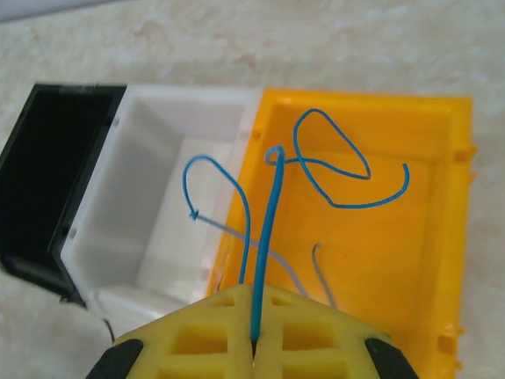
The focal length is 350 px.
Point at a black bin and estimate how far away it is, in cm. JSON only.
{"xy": [46, 159], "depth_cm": 33.0}
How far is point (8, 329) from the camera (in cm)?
34.0
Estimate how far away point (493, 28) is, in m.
0.266
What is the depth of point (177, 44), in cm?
39.2
